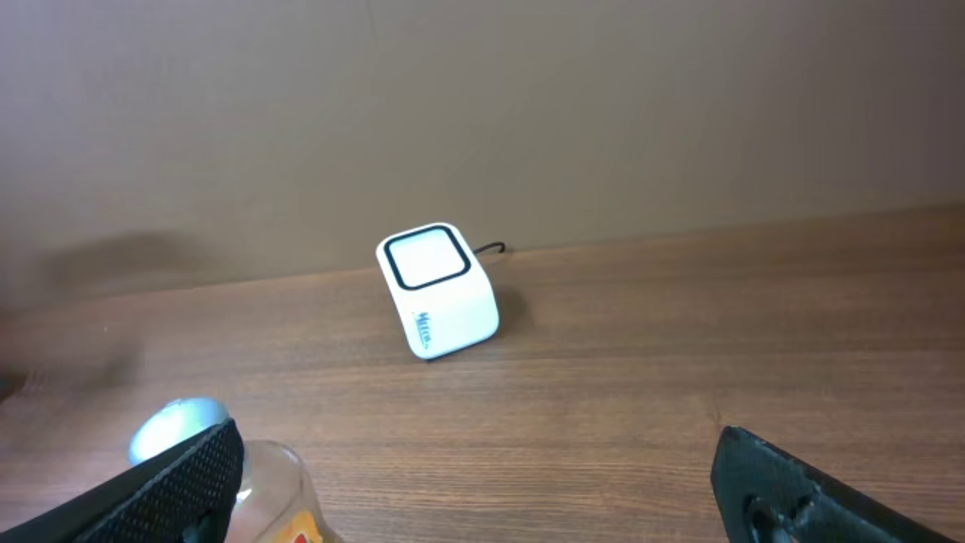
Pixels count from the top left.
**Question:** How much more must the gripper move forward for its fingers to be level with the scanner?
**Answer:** That'd be 328mm.

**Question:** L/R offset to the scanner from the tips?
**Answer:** About 39mm left.

